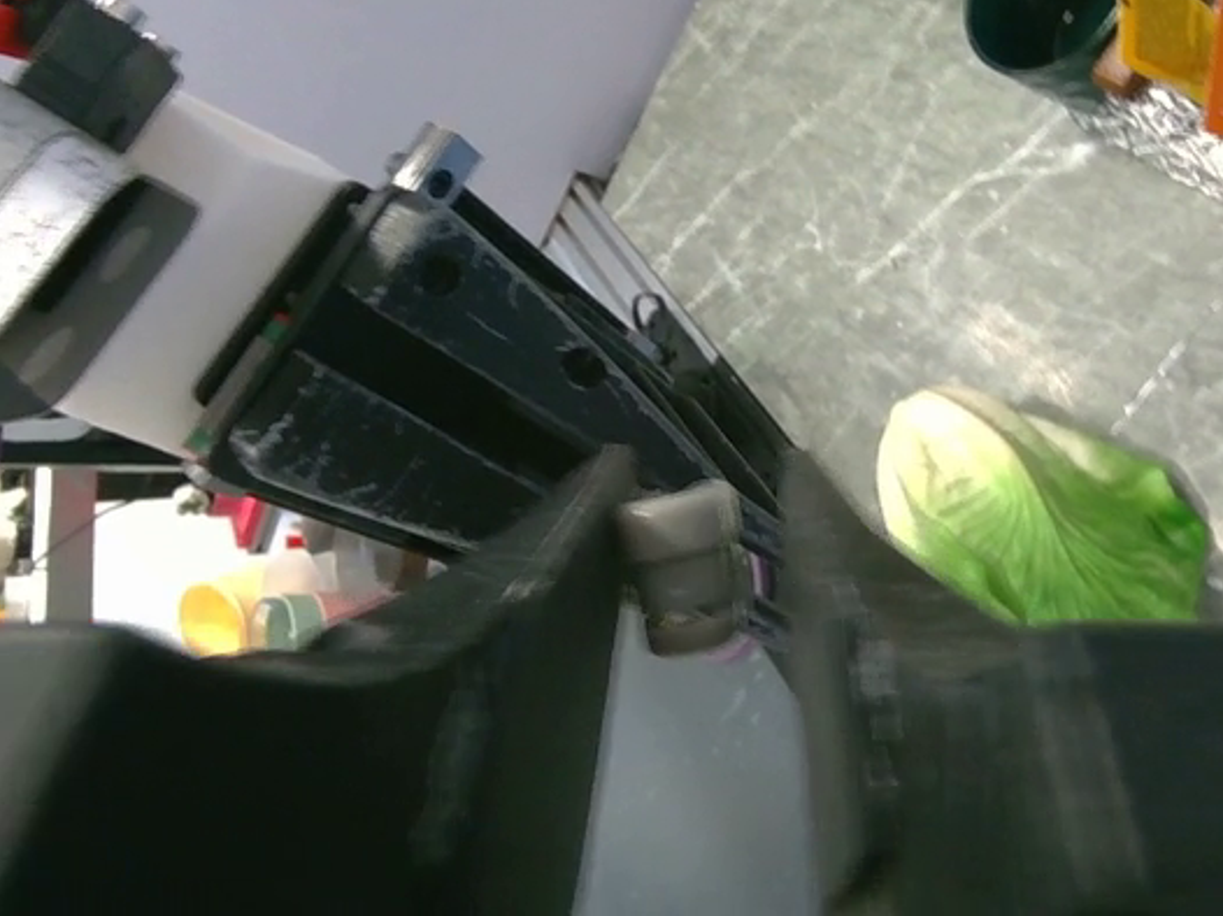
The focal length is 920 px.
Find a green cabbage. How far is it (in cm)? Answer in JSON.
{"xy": [1028, 514], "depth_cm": 42.1}
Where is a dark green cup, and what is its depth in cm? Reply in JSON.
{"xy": [1042, 8], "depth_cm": 49.0}
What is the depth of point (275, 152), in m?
0.163
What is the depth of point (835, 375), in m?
0.621
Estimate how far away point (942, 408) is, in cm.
46.8
